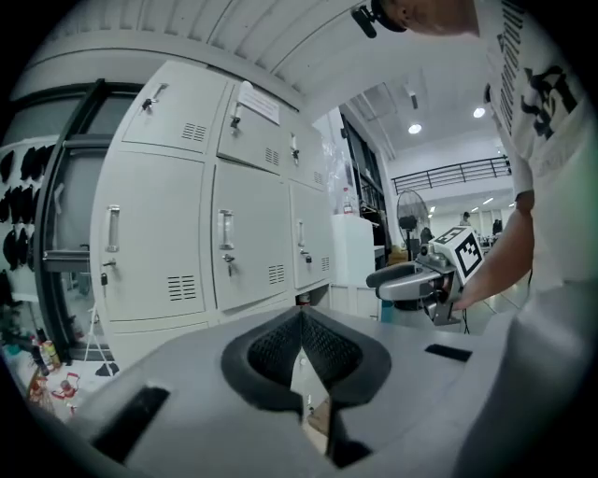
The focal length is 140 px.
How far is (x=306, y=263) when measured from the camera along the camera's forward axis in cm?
57.8

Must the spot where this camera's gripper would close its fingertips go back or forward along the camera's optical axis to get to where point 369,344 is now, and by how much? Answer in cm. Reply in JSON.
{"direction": "back", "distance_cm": 5.7}

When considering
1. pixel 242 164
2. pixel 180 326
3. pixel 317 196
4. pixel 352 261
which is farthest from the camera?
pixel 352 261

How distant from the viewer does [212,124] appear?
348mm

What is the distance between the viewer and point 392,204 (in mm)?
4548

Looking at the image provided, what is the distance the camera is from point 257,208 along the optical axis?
0.446m

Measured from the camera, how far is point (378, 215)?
1.987 m

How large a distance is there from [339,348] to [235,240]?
1.254 feet

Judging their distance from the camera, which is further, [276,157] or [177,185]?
[276,157]

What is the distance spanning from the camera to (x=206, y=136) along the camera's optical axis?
0.340 meters

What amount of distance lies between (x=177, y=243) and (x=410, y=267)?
1.714 feet

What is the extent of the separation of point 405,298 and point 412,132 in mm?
6649

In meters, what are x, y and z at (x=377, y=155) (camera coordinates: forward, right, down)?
(4.608, 3.068, -3.250)

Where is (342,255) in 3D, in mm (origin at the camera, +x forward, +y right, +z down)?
(737, 239, 90)

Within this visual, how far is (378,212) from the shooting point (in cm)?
201.2

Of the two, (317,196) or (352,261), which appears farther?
(352,261)

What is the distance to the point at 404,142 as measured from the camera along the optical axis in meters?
4.195

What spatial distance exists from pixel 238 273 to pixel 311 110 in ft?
6.053

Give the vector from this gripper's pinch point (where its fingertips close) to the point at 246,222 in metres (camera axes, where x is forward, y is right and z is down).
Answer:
(0.304, -0.166, -0.103)

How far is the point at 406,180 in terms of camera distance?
15.356ft

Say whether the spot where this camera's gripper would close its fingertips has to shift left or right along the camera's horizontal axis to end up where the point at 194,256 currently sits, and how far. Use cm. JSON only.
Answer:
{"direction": "left", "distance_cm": 27.6}

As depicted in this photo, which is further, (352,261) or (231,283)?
(352,261)

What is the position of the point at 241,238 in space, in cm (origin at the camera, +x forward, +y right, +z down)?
(39.9, -16.6, -0.1)

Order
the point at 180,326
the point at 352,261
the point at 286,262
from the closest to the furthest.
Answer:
the point at 180,326
the point at 286,262
the point at 352,261

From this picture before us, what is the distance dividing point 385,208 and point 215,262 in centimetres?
557.5

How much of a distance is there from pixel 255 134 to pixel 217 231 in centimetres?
39.3

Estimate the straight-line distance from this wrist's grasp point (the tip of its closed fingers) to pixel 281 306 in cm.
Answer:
43.3
